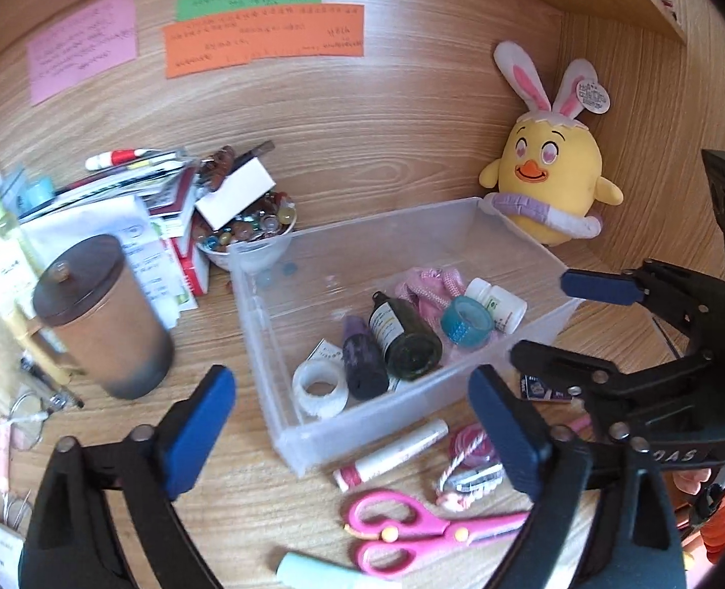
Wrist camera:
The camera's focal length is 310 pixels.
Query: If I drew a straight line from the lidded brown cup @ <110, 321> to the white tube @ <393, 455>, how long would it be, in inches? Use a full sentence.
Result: Measured in 3D, the distance from the lidded brown cup @ <110, 321> to the white tube @ <393, 455> is 8.1in.
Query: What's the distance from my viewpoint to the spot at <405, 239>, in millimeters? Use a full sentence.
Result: From the viewpoint of this photo, the spot at <405, 239> is 299mm away.
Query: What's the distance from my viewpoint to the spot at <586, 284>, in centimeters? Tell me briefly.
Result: Measured from the camera, the spot at <586, 284> is 15.9cm away.
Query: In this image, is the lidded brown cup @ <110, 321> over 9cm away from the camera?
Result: yes
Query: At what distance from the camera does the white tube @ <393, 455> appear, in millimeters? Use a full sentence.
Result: The range from the camera to the white tube @ <393, 455> is 182mm.
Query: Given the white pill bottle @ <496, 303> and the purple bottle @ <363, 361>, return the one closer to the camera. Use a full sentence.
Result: The white pill bottle @ <496, 303> and the purple bottle @ <363, 361> differ in depth, and the closer of them is the purple bottle.
